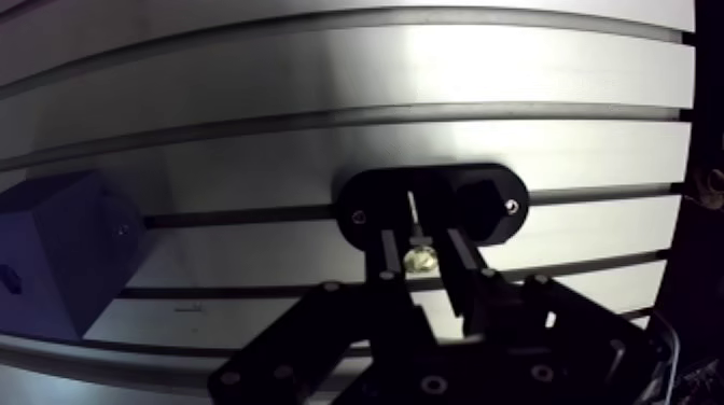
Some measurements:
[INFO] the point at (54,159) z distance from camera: 22 cm
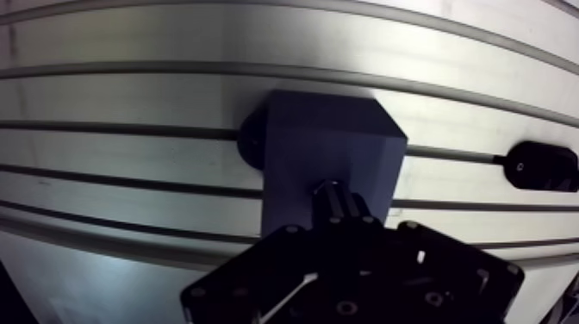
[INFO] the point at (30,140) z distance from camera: 25 cm
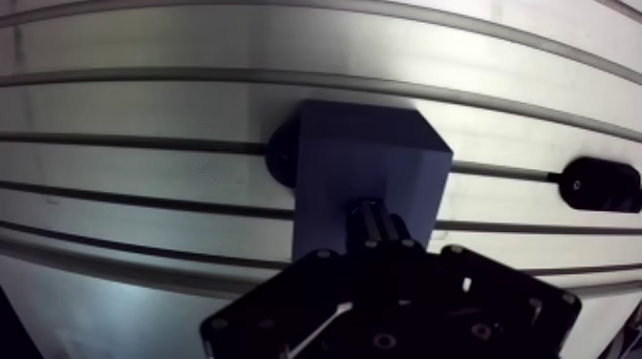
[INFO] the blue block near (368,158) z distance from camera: 17 cm
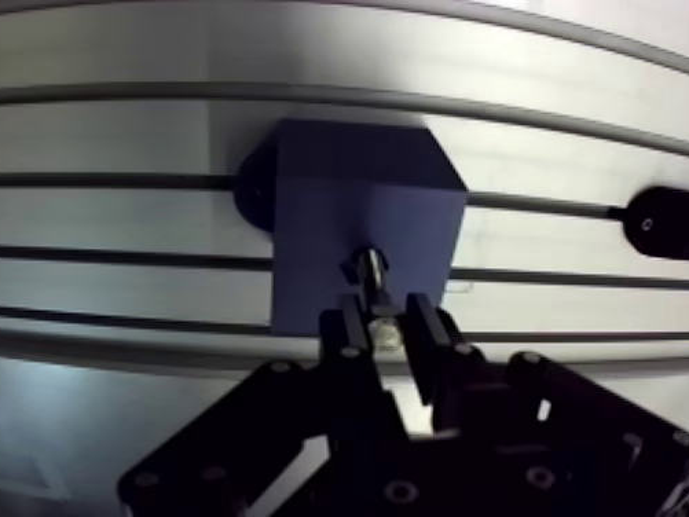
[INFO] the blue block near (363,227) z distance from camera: 21 cm
